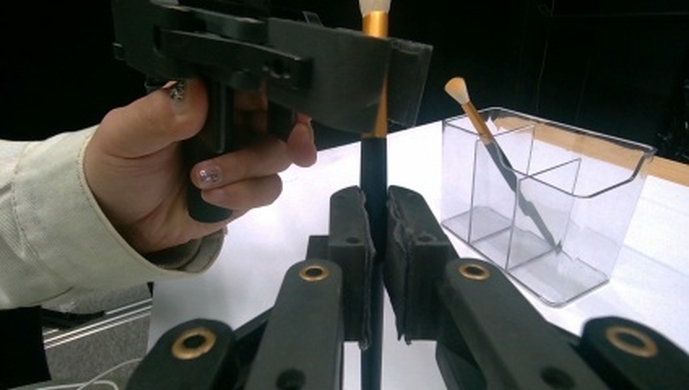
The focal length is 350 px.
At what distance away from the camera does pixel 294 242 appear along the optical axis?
0.333 m

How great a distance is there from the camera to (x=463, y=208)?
295mm

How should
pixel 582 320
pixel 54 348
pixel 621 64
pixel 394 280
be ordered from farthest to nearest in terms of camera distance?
pixel 621 64 > pixel 54 348 > pixel 582 320 > pixel 394 280

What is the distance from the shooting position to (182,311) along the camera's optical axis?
269 millimetres

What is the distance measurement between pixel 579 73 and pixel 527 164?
1335 millimetres

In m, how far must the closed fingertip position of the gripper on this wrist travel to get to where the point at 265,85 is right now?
0.056

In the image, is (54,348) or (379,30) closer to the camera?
(379,30)

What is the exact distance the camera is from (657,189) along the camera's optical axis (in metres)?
0.351

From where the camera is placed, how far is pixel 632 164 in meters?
0.216

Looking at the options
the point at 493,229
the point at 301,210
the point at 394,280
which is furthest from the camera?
the point at 301,210

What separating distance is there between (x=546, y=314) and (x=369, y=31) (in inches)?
8.92

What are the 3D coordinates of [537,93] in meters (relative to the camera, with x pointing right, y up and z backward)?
(0.768, 0.404, -1.396)

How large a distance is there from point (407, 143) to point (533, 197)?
1.027 ft

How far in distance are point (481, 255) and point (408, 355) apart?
0.114 meters

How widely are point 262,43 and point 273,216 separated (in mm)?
277

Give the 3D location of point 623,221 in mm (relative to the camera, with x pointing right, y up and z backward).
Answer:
(177, -17, -222)

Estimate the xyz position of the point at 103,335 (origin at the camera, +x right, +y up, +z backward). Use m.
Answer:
(-0.817, -0.477, -1.189)

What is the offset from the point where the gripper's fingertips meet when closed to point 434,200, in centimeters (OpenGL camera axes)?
(8.8, 0.0, -26.5)

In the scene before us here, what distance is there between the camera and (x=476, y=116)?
0.247 meters

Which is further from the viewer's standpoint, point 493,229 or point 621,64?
point 621,64

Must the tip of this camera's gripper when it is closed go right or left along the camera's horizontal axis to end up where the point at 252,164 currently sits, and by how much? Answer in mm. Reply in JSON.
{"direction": "left", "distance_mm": 56}

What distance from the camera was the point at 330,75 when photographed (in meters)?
0.094

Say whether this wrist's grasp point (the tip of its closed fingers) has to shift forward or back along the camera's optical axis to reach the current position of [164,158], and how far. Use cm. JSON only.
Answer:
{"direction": "forward", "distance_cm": 6.7}

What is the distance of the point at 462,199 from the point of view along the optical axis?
0.965 feet

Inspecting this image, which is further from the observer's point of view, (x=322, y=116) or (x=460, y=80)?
(x=460, y=80)

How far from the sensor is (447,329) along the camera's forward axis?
2.79 inches

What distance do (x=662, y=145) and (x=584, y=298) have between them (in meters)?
1.552
